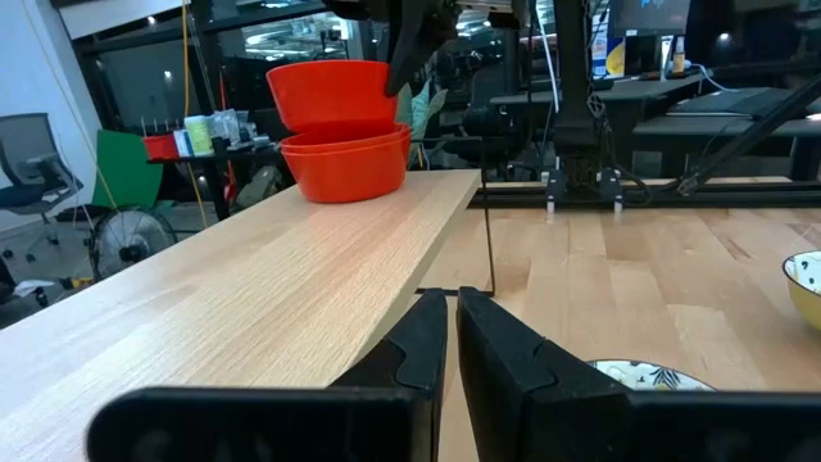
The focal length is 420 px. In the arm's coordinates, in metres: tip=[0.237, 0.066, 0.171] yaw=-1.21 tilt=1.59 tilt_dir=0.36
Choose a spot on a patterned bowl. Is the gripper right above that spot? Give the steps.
Patterned bowl: pixel (799, 281)
Where the gripper would land: (461, 440)
Offset right in the image: about 0.327 m
Offset up in the image: about 0.244 m
Image right, in the arm's axes = (cos(yaw), sin(yaw)) = (cos(-1.21), sin(-1.21)) = (0.353, -0.936)
Image up, in the arm's axes = (-sin(yaw), cos(yaw)) = (0.936, 0.353)
Move = offset right * image right + offset up * image up = 0.327 * (0.353, -0.936) + 0.244 * (0.936, 0.353) = (0.344, -0.220) m
New position = tip + move = (0.237, 0.066) + (0.344, -0.220) = (0.581, -0.154) m
Distance to move = sqrt(0.344^2 + (-0.220)^2) = 0.408 m
Lined up (within 0.02 m)? 0.408 >= 0.02, so no
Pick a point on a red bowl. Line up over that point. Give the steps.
Red bowl: pixel (329, 91)
Where the gripper would land: (461, 440)
Offset right in the image: about -0.078 m
Offset up in the image: about 0.270 m
Image right, in the arm's axes = (cos(yaw), sin(yaw)) = (cos(-1.21), sin(-1.21)) = (0.353, -0.936)
Image up, in the arm's axes = (-sin(yaw), cos(yaw)) = (0.936, 0.353)
Move = offset right * image right + offset up * image up = -0.078 * (0.353, -0.936) + 0.270 * (0.936, 0.353) = (0.225, 0.168) m
New position = tip + move = (0.237, 0.066) + (0.225, 0.168) = (0.462, 0.234) m
Distance to move = sqrt(0.225^2 + 0.168^2) = 0.281 m
Lined up already (within 0.02 m)? 0.281 >= 0.02, so no
